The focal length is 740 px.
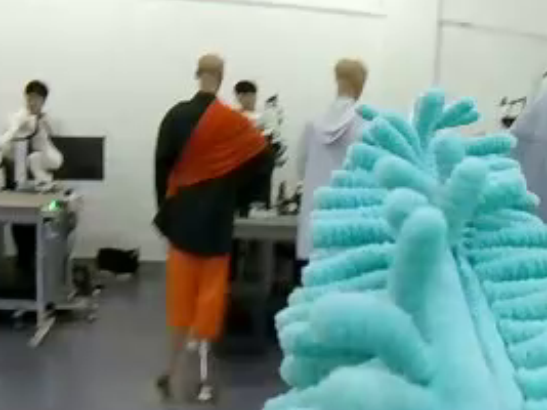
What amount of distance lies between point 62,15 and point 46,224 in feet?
6.491

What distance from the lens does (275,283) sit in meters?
4.523

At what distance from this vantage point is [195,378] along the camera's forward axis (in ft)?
11.607

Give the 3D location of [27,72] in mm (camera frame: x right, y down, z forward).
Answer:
(-1934, -1017, 5535)

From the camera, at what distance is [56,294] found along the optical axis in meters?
4.465

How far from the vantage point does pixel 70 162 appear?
447.1 cm

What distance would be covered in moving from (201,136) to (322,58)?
8.566ft

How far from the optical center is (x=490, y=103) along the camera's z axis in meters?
5.769

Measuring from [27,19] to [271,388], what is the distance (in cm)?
354.0

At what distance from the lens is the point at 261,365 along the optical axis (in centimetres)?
391.6

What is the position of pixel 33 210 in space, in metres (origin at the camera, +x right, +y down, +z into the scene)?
(-1.342, 0.023, 4.009)

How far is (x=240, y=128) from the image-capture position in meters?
3.260

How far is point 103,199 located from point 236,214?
7.970 ft

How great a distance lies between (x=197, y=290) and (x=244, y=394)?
56.7 cm

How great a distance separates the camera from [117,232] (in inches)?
224.29

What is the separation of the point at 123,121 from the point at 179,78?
0.534 metres

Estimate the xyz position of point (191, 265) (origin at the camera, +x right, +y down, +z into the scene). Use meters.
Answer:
(-0.379, 0.273, 3.384)

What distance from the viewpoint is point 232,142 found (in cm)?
326.7
